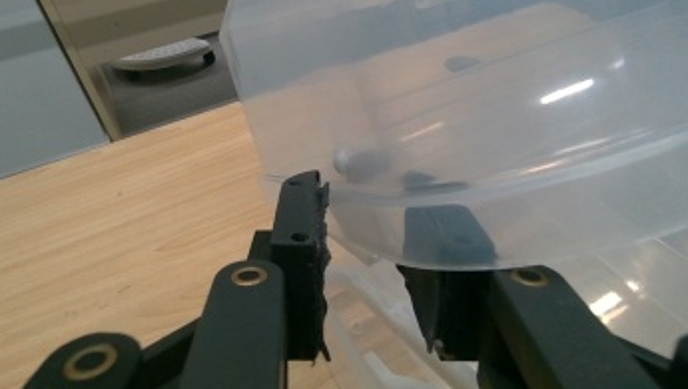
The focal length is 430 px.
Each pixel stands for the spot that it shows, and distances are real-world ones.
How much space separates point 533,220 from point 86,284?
33.9cm

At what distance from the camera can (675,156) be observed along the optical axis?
0.241 ft

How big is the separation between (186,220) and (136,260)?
0.051 metres

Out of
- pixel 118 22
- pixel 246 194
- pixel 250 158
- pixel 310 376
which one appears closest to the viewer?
pixel 310 376

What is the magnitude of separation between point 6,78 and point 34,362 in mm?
1202

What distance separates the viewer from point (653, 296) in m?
0.287

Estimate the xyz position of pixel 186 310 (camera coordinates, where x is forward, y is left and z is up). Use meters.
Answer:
(0.299, 0.111, -0.081)

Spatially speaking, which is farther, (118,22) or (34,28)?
(118,22)

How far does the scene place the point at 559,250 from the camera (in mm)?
77

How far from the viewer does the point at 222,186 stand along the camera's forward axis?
39.2 cm

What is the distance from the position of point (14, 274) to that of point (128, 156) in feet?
0.498

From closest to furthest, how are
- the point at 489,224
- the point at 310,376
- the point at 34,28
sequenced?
the point at 489,224
the point at 310,376
the point at 34,28

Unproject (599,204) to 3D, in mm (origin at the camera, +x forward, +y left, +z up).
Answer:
(75, -43, -2)

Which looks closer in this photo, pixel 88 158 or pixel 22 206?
pixel 22 206

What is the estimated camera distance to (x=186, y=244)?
1.127ft

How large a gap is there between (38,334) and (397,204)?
31.7 centimetres

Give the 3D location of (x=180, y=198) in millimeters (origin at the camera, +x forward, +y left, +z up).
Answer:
(383, 148, -4)

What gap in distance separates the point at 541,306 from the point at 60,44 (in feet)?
4.713

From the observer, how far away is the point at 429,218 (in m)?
0.082

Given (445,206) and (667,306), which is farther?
(667,306)

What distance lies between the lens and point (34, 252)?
0.343 meters

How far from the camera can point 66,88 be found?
1.219 meters

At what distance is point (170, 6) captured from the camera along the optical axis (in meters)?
1.263
